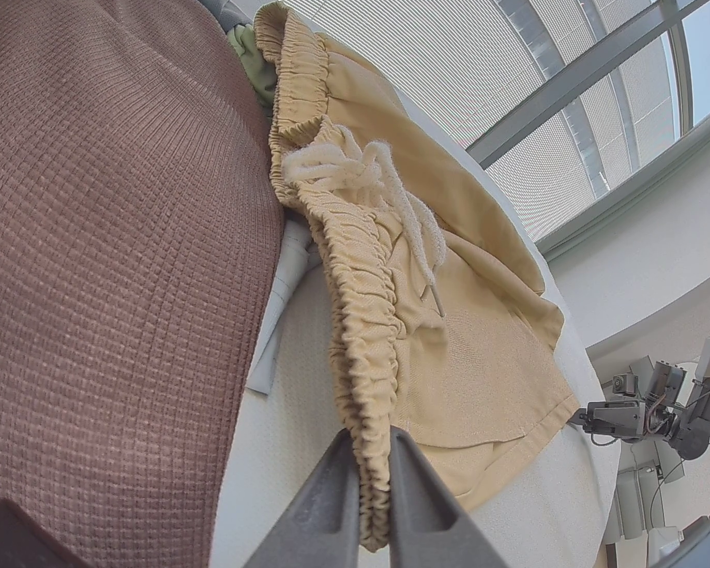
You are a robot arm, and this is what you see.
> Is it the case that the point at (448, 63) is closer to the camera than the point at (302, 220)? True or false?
False
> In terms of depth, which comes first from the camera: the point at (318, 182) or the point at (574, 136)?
The point at (318, 182)
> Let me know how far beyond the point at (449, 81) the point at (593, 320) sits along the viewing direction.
437 mm
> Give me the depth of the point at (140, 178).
60 mm
